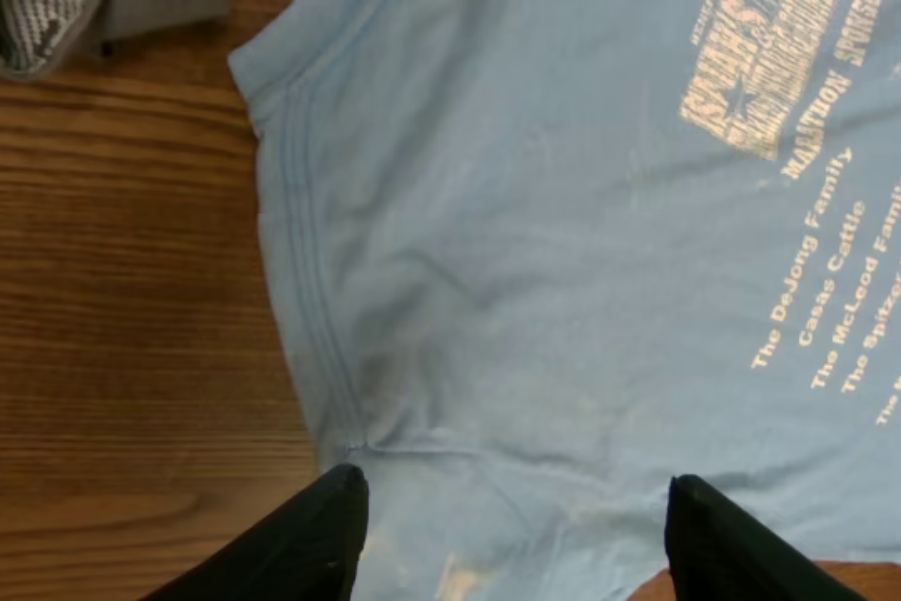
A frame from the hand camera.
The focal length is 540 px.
Prompt: If the blue T-shirt @ column 654, row 224 were slid to the grey garment @ column 39, row 30, which way would it move in the image, down or up?
Response: up

Prompt: Tell me: is the grey garment @ column 39, row 30 closer to or farther from the camera than the blue T-shirt @ column 654, row 224?
Response: closer

Prompt: For a robot that picked up the grey garment @ column 39, row 30, which way would it carry it to reach the blue T-shirt @ column 654, row 224, left or right in the frame?
Response: right

